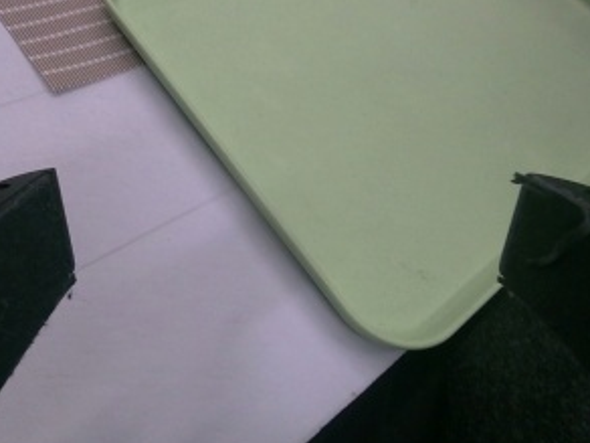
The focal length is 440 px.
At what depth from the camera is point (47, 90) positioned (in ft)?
0.677

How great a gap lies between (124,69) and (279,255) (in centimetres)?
13.0

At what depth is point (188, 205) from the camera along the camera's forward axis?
0.657 feet

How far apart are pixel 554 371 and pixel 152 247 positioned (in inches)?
7.94

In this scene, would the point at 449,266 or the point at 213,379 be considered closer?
the point at 213,379

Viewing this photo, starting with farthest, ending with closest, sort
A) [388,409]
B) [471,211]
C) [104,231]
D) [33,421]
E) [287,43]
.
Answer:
[287,43] → [471,211] → [388,409] → [104,231] → [33,421]

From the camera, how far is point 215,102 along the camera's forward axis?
230mm

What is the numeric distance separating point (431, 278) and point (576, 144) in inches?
6.46

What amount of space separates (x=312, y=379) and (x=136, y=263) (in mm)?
87

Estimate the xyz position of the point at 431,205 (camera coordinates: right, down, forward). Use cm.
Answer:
(7.2, -0.8, 24.0)

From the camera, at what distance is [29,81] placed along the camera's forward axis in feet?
0.673

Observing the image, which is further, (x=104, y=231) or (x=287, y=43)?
(x=287, y=43)

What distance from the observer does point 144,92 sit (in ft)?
0.734

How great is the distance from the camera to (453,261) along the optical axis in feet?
0.742

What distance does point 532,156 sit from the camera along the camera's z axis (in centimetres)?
28.2

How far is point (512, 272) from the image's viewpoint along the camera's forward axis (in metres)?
0.086

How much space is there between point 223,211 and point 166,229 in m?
0.028

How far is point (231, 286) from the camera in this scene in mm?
188

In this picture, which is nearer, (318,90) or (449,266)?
(449,266)

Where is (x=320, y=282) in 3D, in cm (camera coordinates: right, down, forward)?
(1.1, 2.7, 19.4)

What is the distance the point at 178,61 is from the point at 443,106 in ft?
0.532

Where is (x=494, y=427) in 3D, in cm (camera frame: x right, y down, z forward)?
(9.7, 10.1, 22.1)

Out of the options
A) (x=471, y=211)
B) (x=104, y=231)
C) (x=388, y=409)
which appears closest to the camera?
(x=104, y=231)
